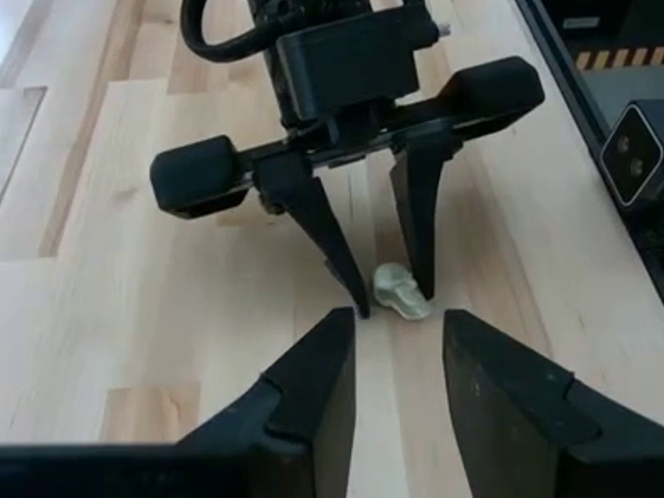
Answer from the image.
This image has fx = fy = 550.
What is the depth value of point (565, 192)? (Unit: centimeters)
31.5 centimeters or so.
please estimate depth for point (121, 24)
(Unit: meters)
The depth is 0.439 meters.
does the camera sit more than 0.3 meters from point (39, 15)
yes
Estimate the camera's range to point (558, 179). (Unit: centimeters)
Around 32.1 centimeters.
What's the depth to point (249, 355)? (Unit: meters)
Roughly 0.265 meters.
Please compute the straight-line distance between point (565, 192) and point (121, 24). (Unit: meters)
I'd say 0.362 meters.
